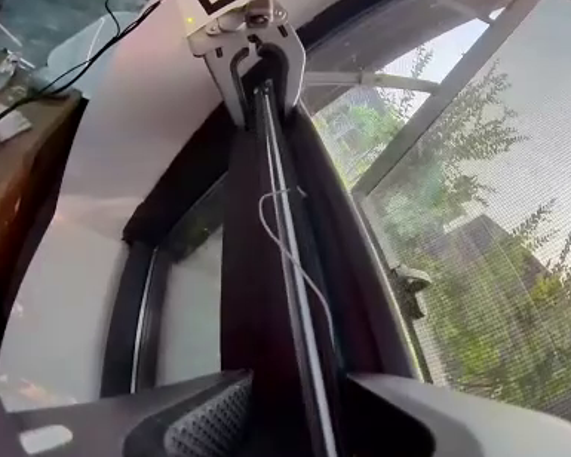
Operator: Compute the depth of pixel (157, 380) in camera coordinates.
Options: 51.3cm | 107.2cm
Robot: 51.3cm
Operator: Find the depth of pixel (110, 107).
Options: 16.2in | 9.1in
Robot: 16.2in
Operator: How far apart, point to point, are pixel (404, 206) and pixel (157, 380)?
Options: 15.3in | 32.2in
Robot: 32.2in
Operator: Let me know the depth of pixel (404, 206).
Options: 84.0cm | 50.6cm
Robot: 50.6cm
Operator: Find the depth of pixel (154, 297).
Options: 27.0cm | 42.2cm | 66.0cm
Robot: 66.0cm
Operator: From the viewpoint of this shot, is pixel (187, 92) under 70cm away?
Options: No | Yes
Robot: Yes
